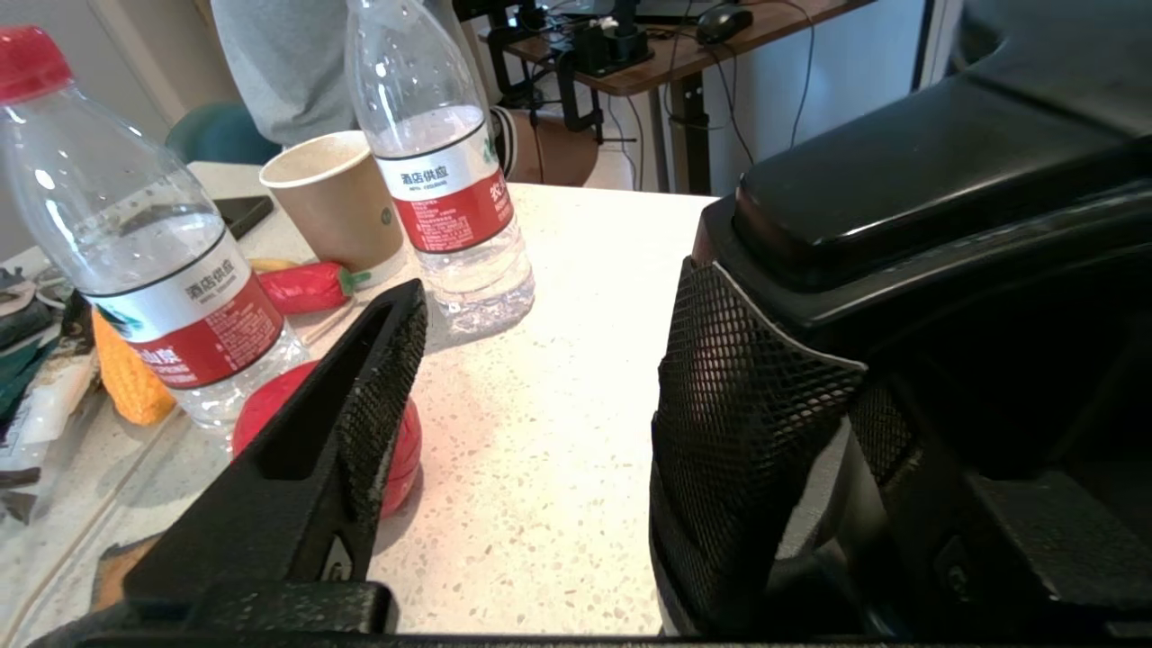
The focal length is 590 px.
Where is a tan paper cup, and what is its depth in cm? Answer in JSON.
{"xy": [321, 178], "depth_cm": 37.2}
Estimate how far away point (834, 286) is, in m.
0.078
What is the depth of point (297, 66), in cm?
70.7
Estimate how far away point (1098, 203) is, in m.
0.071
